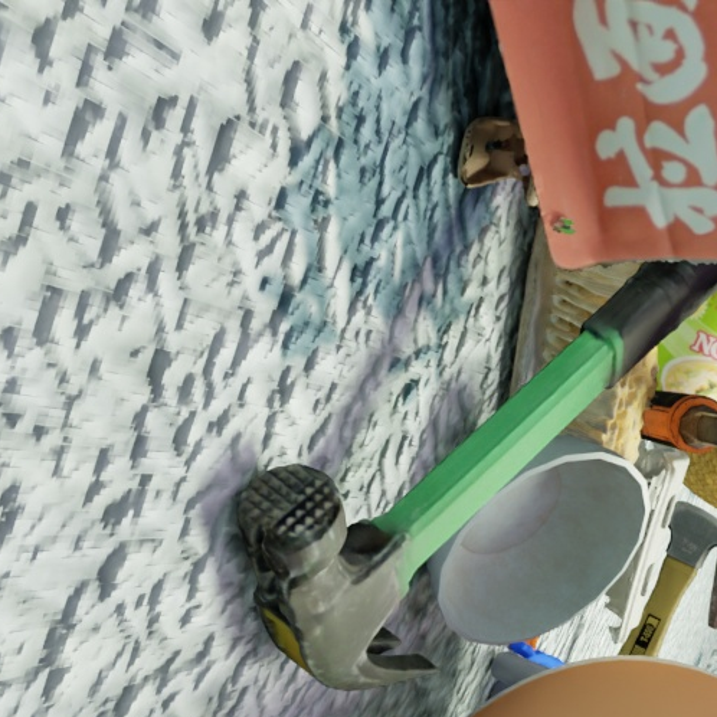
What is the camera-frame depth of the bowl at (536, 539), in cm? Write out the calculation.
Edges: (453, 632), (632, 464)
Physical size across the view ≈ 10.8 cm
Size in pixels = sqrt((632 - 453)^2 + (632 - 464)^2) = 245 px
Focal length ≈ 1320 px
Distance = focal length * physical size / size in pixels = 1320 * 10.8 / 245 = 58.2 cm
